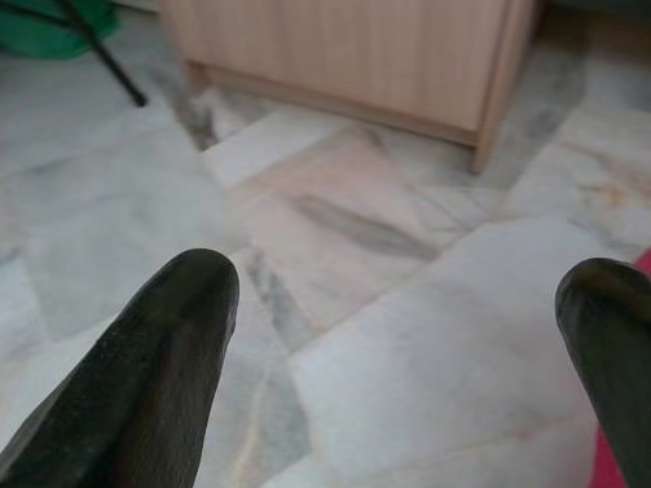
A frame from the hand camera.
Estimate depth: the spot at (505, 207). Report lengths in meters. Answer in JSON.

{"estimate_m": 0.820}

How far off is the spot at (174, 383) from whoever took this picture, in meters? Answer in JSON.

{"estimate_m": 0.071}

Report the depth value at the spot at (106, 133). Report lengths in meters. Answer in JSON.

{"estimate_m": 0.980}

